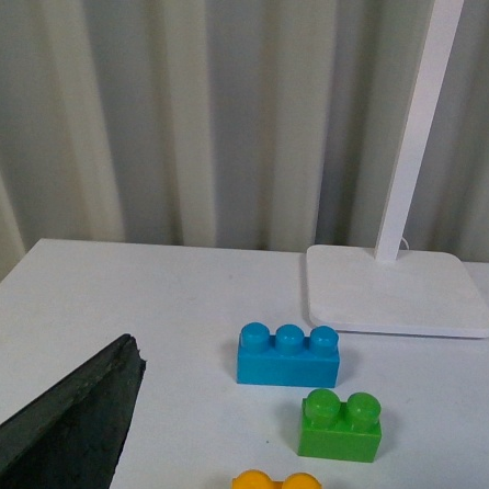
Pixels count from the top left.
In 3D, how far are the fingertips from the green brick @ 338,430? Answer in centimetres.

~27.0 centimetres.

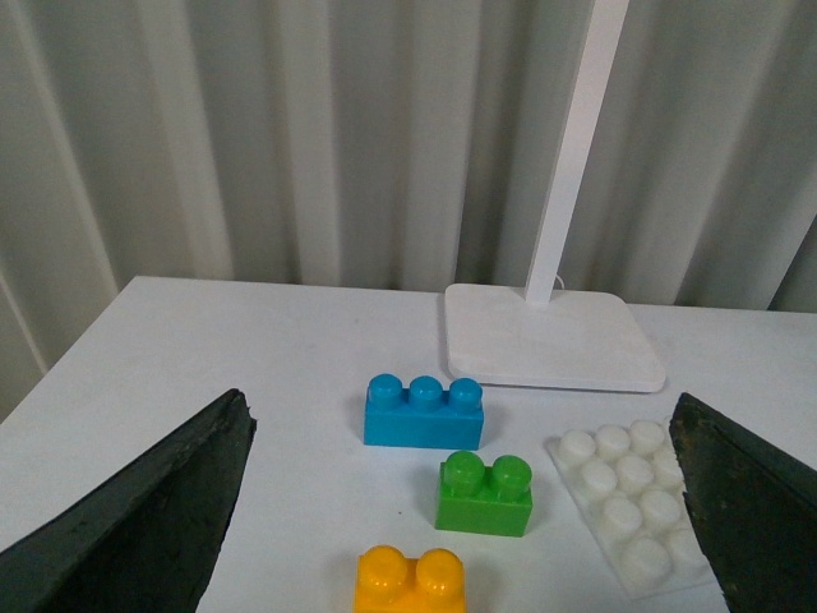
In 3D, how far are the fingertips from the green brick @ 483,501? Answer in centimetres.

~27.2 centimetres.

